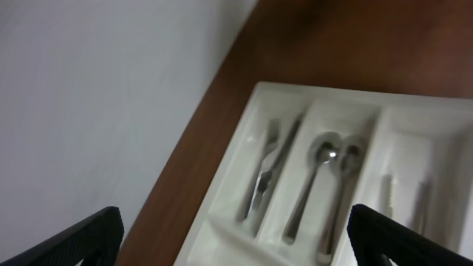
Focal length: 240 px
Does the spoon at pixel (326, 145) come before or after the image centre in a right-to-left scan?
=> before
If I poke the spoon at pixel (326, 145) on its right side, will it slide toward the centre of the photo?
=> yes
